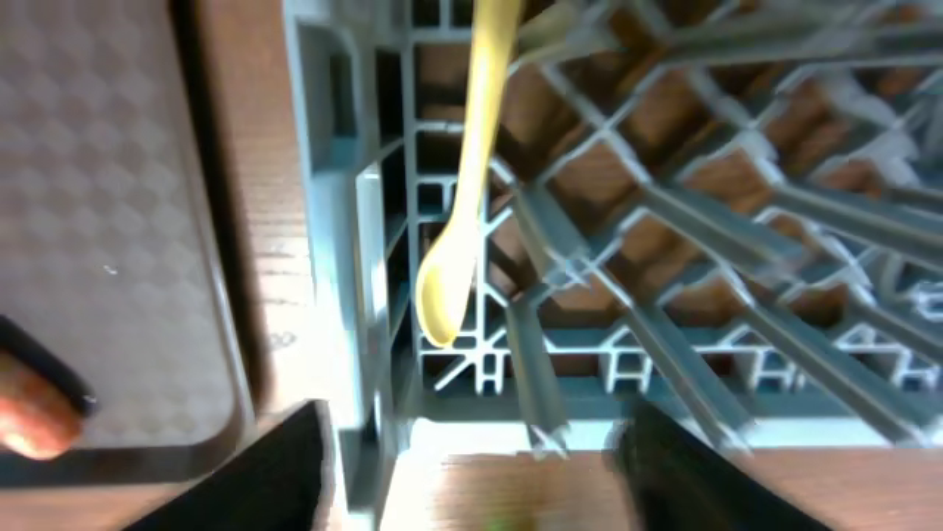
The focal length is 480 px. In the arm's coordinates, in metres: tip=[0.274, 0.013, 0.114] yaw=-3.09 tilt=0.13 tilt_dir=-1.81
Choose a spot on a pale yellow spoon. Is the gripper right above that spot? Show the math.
Pale yellow spoon: pixel (447, 267)
Spot straight below the gripper: (459, 278)
Offset right in the image ≈ -0.005 m
Offset up in the image ≈ 0.005 m
Image right, in the arm's axes = (cos(yaw), sin(yaw)) = (cos(-3.09), sin(-3.09)) = (-0.999, -0.052)
Image up, in the arm's axes = (-sin(yaw), cos(yaw)) = (0.052, -0.999)
Move = offset right · image right + offset up · image up = -0.005 · (-0.999, -0.052) + 0.005 · (0.052, -0.999) = (0.005, -0.005) m
New position = tip + move = (0.274, 0.013) + (0.005, -0.005) = (0.279, 0.008) m
Length of the move = √(0.005² + (-0.005)²) = 0.007 m
Lined up (within 0.02 m)? 0.007 < 0.02, so yes
